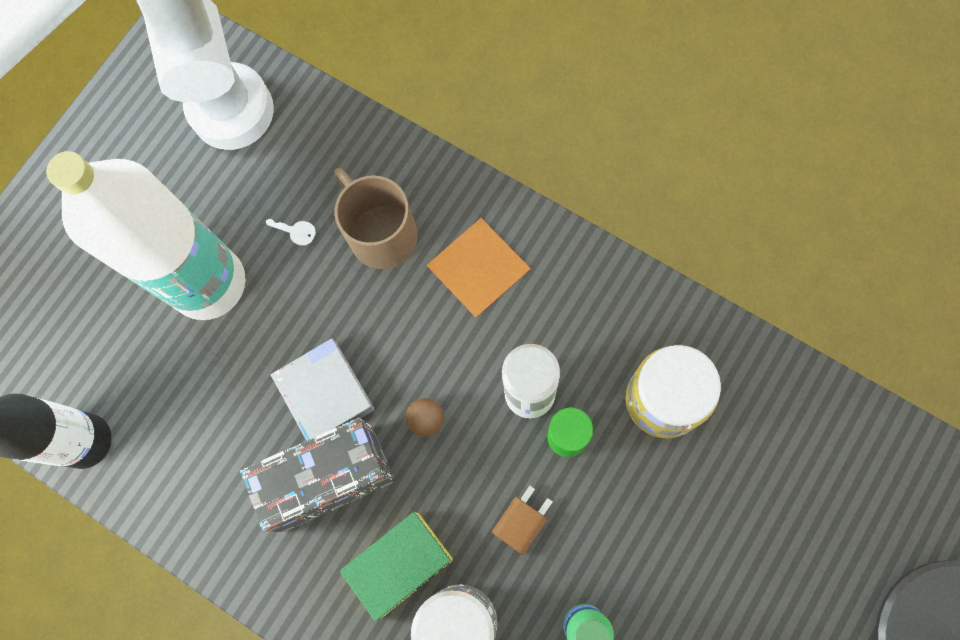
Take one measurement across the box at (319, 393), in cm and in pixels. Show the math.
Real size ~ 7.6 cm
Edge pixels: (290, 410), (353, 374)
Size in pixels = sqrt((353 - 290)**2 + (410 - 374)**2) = 73 px
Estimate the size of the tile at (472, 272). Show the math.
Real size ~ 8.1 cm
Edge pixels: (451, 291), (505, 243)
Size in pixels = sqrt((505 - 451)**2 + (291 - 243)**2) = 72 px
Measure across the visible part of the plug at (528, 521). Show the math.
Real size ~ 3.8 cm
Edge pixels: (508, 508), (540, 529)
Size in pixels = sqrt((540 - 508)**2 + (529 - 508)**2) = 38 px
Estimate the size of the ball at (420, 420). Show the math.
Real size ~ 3.8 cm
Edge pixels: (411, 430), (437, 404)
Size in pixels = sqrt((437 - 411)**2 + (430 - 404)**2) = 37 px
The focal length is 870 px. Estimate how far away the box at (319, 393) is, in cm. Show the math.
Depth = focal length * real size / size in pixels = 870 * 7.6 / 73 = 90.6 cm
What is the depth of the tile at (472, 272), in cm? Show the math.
Depth = focal length * real size / size in pixels = 870 * 8.1 / 72 = 97.9 cm
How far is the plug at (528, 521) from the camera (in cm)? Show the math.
Depth = focal length * real size / size in pixels = 870 * 3.8 / 38 = 87.0 cm
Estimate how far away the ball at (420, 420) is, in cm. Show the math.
Depth = focal length * real size / size in pixels = 870 * 3.8 / 37 = 89.4 cm
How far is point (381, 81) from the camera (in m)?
2.057
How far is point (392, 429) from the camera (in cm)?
93.0
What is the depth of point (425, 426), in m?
0.892
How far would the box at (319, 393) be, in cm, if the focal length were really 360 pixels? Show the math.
Depth = focal length * real size / size in pixels = 360 * 7.6 / 73 = 37.5 cm
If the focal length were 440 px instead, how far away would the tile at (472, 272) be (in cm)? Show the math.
Depth = focal length * real size / size in pixels = 440 * 8.1 / 72 = 49.5 cm
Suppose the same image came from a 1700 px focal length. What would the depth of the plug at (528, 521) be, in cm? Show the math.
Depth = focal length * real size / size in pixels = 1700 * 3.8 / 38 = 170.0 cm
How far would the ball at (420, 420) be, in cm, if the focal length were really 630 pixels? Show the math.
Depth = focal length * real size / size in pixels = 630 * 3.8 / 37 = 64.7 cm
